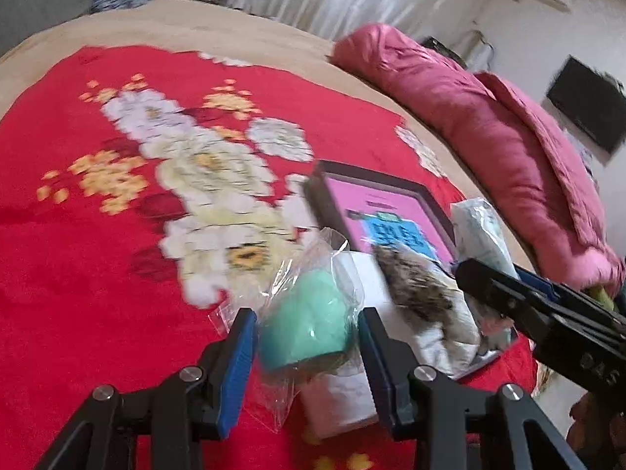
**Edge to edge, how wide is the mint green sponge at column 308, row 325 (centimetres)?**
approximately 3.5 centimetres

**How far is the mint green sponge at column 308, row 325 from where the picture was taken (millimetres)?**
approximately 104 millimetres

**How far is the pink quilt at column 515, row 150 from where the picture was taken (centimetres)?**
approximately 68.4 centimetres

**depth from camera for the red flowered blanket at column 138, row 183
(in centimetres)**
approximately 27.4 centimetres

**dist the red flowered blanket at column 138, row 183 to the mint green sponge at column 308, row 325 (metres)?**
approximately 0.260 metres

